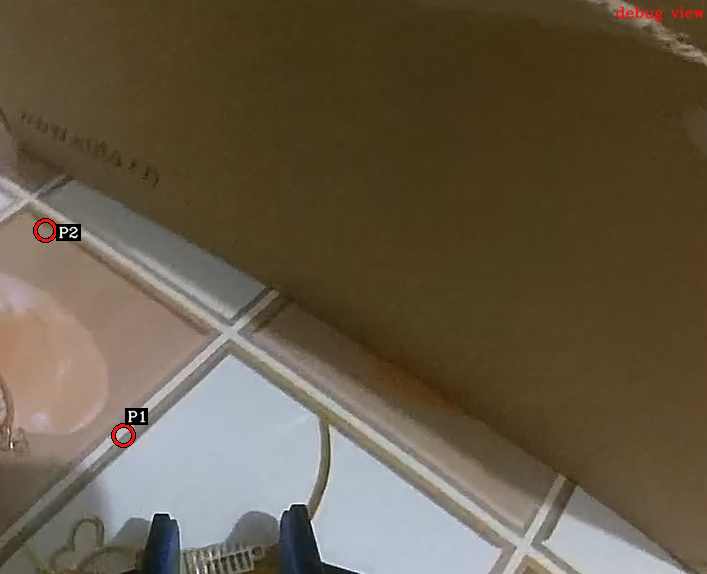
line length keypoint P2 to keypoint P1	87 millimeters.
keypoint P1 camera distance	135 millimeters.
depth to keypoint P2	179 millimeters.
